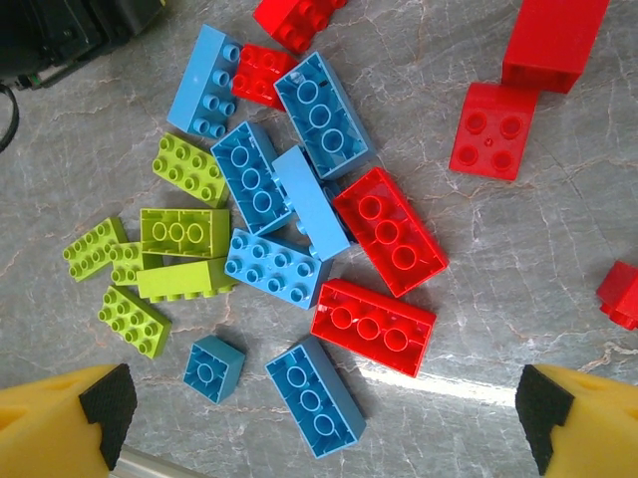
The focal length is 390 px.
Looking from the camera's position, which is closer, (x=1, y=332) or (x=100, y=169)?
(x=100, y=169)

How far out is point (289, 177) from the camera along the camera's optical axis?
0.710 feet

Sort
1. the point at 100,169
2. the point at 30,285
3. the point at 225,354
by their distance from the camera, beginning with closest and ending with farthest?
the point at 225,354 → the point at 100,169 → the point at 30,285

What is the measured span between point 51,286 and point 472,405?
1.203 ft

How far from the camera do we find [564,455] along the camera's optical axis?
7.7 cm

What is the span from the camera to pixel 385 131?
225mm

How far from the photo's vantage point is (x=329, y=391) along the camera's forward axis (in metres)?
0.225

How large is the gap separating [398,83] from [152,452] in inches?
13.37

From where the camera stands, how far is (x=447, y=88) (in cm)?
21.0

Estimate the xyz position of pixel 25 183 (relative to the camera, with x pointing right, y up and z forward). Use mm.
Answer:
(-280, 49, 363)

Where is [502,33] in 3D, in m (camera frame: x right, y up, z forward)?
(0.092, 0.104, 0.198)

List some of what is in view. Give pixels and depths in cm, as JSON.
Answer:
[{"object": "unsorted legos", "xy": [290, 209], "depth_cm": 22.3}]

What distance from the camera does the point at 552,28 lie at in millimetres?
162

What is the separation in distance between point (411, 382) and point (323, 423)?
5.8 cm

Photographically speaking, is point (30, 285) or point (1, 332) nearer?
point (30, 285)

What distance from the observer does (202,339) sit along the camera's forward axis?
271mm

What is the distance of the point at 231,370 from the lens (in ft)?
0.853
